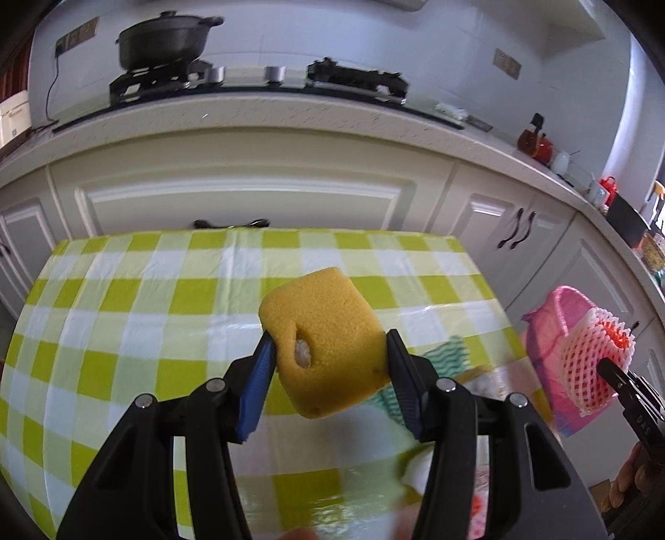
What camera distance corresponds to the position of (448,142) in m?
0.326

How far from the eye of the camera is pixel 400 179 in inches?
15.67

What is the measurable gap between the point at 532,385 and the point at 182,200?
605mm

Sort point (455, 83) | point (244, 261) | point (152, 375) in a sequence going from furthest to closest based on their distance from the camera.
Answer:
point (455, 83) > point (244, 261) > point (152, 375)

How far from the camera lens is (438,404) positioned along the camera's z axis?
67 millimetres

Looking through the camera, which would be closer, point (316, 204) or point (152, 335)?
point (152, 335)

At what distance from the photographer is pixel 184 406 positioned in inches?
2.62

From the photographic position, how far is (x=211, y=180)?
1.116ft

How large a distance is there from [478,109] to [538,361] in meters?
1.045

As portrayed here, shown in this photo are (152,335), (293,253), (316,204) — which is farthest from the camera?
(316,204)

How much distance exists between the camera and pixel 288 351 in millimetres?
106

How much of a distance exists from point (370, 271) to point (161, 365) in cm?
29.5

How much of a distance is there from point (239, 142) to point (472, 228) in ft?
1.632

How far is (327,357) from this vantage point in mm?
104

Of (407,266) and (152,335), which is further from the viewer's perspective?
(407,266)

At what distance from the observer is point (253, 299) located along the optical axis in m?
0.295

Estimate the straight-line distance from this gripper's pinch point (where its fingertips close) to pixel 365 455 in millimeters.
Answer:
148

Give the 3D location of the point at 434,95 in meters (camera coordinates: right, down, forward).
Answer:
(0.399, -0.692, 0.762)

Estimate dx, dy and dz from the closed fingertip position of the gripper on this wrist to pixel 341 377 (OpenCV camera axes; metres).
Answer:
(0.004, 0.008, -0.030)

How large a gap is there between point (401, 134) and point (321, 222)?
0.652 ft

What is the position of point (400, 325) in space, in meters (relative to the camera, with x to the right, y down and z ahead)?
(0.085, 0.064, 0.306)

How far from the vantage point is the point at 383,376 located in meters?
0.103

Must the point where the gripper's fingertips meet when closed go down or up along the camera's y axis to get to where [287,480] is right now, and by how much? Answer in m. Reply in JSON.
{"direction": "down", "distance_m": 0.142}

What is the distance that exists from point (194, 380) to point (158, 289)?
0.449 ft

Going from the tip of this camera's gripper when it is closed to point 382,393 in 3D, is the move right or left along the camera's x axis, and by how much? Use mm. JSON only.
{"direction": "right", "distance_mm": 52}

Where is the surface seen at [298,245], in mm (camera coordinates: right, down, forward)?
(-49, -42, 378)

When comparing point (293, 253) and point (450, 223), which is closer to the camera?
point (293, 253)
